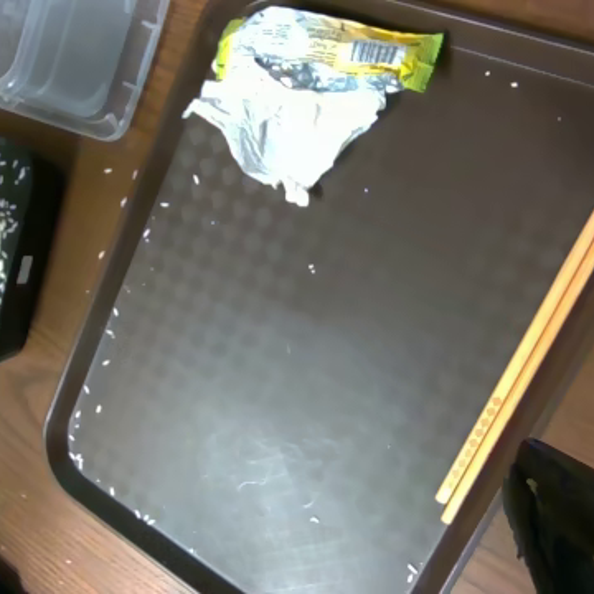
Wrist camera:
Operator: Would you say the brown serving tray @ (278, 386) is left or right of the gripper? Tell me briefly.
Robot: It's right for the brown serving tray.
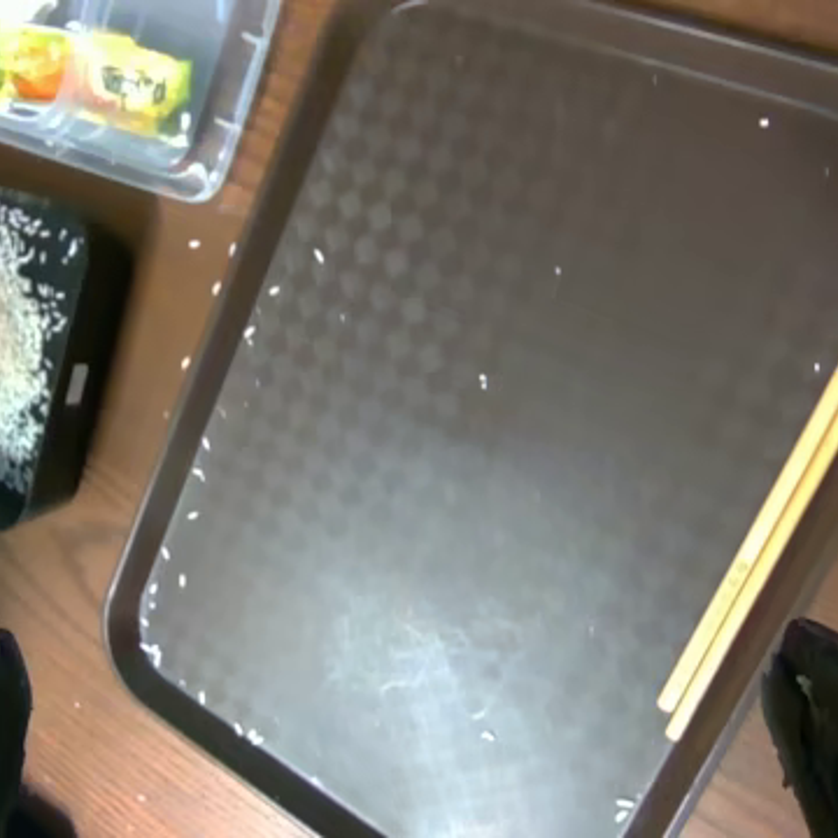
Operator: Would you say the stick @ (827, 406) is left or right of the gripper? Tell me briefly.
Robot: It's right for the stick @ (827, 406).
